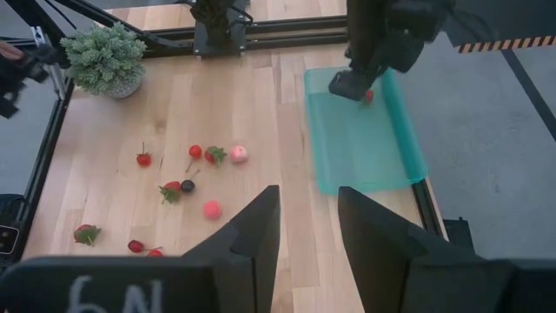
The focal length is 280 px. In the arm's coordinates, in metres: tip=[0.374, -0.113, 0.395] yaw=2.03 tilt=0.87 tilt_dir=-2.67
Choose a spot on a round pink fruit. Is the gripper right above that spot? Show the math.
Round pink fruit: pixel (211, 207)
Where the gripper would land: (285, 287)
Offset right in the picture ~ -0.132 m
Offset up in the picture ~ 0.129 m
Picture right, in the arm's axes = (cos(yaw), sin(yaw)) = (cos(2.03), sin(2.03)) = (-0.443, 0.896)
Picture up, in the arm's axes = (-sin(yaw), cos(yaw)) = (-0.896, -0.443)
Move = offset right * picture right + offset up * picture up = -0.132 * (-0.443, 0.896) + 0.129 * (-0.896, -0.443) = (-0.057, -0.175) m
New position = tip + move = (0.374, -0.113) + (-0.057, -0.175) = (0.317, -0.288) m
Length of the move = sqrt((-0.057)**2 + (-0.175)**2) = 0.184 m
Lined up (within 0.02 m)? 0.184 >= 0.02, so no
